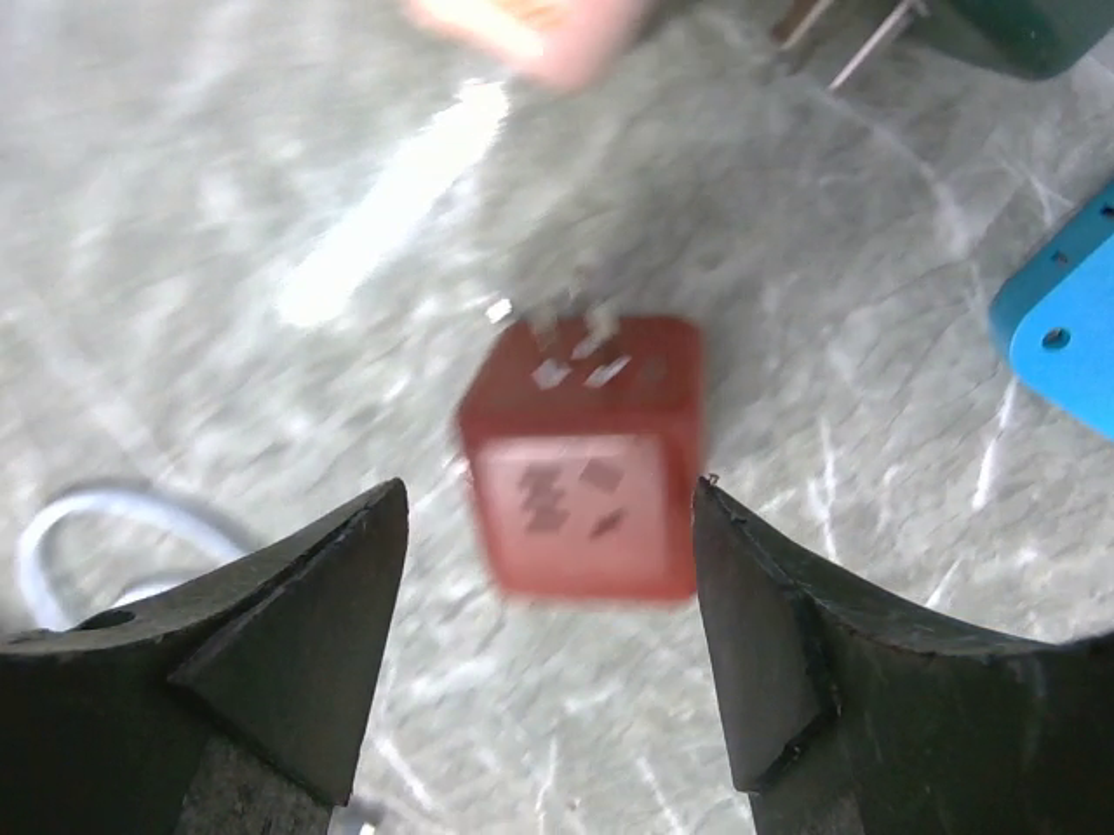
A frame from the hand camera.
Question: If the photo is trimmed a little at a time from the top, which of the light-blue power strip or the red cube socket gets cut off first?
Answer: The light-blue power strip.

Question: If the robot collected items in top-down order as shown in the photo, which of the red cube socket or the light-blue power strip would be collected later?
Answer: The red cube socket.

Question: Reading the objects left to right like words in a sentence, does the light-blue power strip come before or after the red cube socket?
Answer: After.

Question: If every pixel's x is replaced by the image width minus x, which side of the light-blue power strip does the red cube socket land on, left or right?
Answer: Right.

